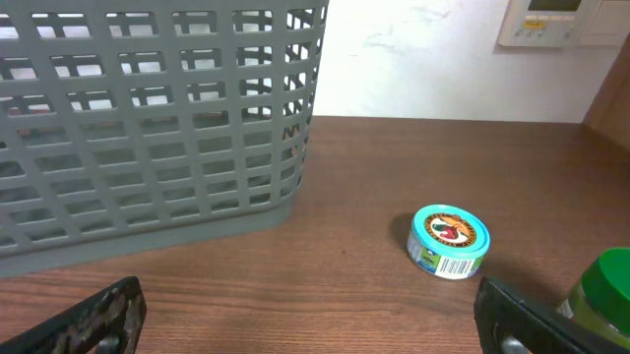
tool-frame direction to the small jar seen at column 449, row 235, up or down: down
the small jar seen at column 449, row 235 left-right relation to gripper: right
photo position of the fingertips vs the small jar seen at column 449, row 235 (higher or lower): lower
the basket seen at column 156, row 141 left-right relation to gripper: left
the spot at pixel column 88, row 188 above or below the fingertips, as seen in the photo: above
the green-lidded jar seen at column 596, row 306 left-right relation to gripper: right
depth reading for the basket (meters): 0.237
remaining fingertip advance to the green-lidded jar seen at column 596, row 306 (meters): 0.086
